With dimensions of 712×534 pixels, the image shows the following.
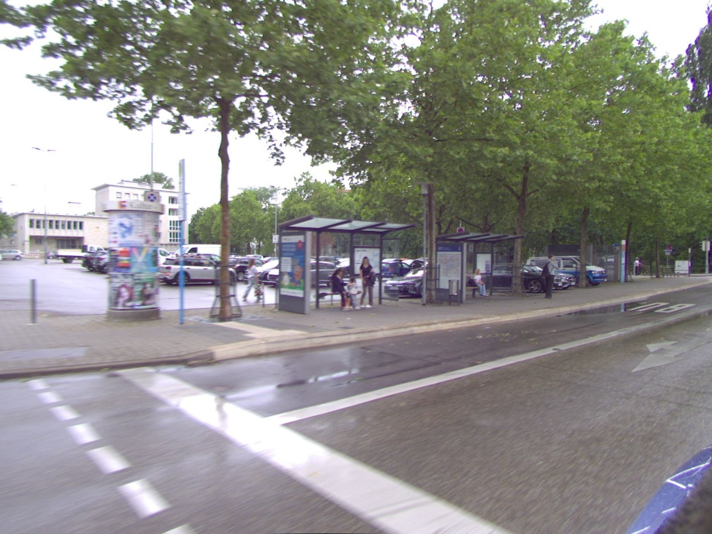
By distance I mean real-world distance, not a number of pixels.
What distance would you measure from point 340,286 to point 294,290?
2.02 m

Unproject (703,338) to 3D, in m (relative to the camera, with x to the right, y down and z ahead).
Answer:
(7.29, 1.44, 9.85)

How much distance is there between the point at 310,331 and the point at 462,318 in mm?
4780

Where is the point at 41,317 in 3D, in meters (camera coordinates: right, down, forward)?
(-8.07, 1.24, 10.83)

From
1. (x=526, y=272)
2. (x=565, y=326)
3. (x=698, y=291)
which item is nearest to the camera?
(x=565, y=326)

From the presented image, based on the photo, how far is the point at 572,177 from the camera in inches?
698

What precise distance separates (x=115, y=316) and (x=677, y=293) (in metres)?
24.7

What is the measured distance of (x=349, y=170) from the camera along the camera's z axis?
17525 millimetres

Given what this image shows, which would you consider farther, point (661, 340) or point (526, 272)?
point (526, 272)

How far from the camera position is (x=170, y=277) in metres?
21.7

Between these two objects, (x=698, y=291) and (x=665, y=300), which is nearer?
(x=665, y=300)

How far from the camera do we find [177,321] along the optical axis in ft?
33.6

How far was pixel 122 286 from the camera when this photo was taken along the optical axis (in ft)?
34.0

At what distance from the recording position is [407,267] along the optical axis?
113 feet

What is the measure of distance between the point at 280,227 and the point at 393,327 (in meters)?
5.28

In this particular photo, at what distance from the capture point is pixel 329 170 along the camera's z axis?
63.0 ft

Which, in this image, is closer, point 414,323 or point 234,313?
point 414,323

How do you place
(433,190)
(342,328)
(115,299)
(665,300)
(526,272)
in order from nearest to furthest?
(342,328) < (115,299) < (433,190) < (665,300) < (526,272)

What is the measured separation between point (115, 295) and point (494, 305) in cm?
1223

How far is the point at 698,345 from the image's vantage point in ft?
29.7

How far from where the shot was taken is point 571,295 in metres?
20.2

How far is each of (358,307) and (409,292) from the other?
18.9ft

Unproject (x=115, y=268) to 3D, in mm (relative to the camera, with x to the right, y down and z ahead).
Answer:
(-5870, 39, 10398)
